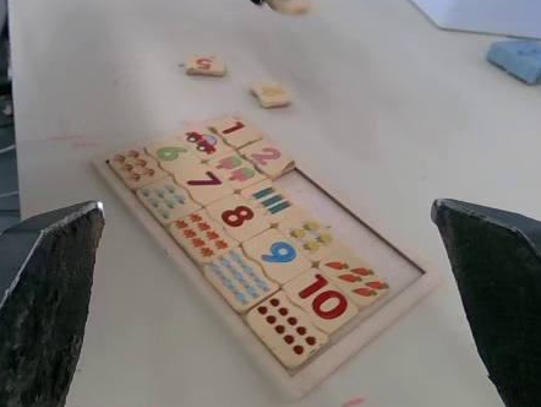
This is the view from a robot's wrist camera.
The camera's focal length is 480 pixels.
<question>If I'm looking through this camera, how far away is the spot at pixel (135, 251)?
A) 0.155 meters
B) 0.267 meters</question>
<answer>B)</answer>
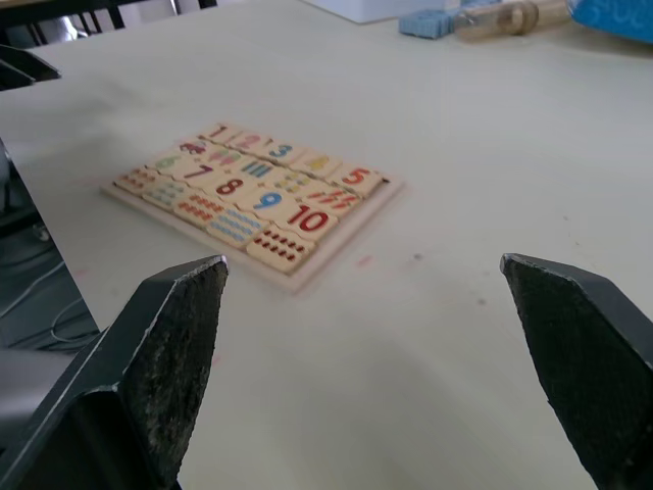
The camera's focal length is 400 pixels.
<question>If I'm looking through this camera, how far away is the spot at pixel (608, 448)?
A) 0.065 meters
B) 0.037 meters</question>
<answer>A)</answer>
